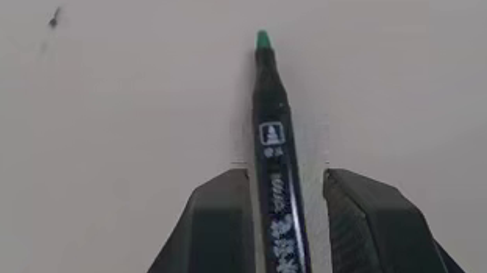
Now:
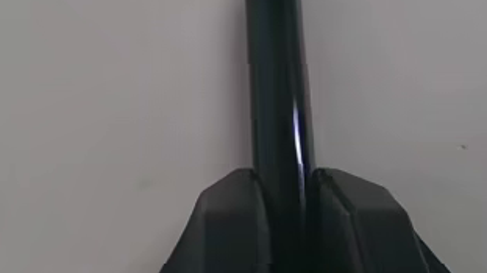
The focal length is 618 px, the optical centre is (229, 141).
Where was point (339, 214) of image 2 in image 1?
on the gripper
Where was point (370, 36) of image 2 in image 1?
[403, 132]
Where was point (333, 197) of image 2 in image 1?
on the gripper
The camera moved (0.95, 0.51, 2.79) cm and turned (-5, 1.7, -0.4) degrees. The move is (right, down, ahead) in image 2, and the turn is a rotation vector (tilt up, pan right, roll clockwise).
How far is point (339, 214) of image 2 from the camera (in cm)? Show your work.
Match in image 1: it moves with the camera, so can't triangulate
Depth by eye ≈ 7.7 cm
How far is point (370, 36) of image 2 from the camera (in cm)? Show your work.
Match in image 1: (403, 132)
Lens distortion: small
Without the rotation = (403, 132) rotated by (5, -1.7, 0.4) degrees = (384, 79)
Disparity in y = 79 - 36 = 43 px
Pixels from centre = 79 - 141 = -62 px
Depth = (focal length × move down - pixels from centre × move ahead) / disparity = (618 × 0.51 - (-62) × 2.79) / 43 = (315.18 - (-172.98)) / 43 = 488.16 / 43 = 11.4 cm
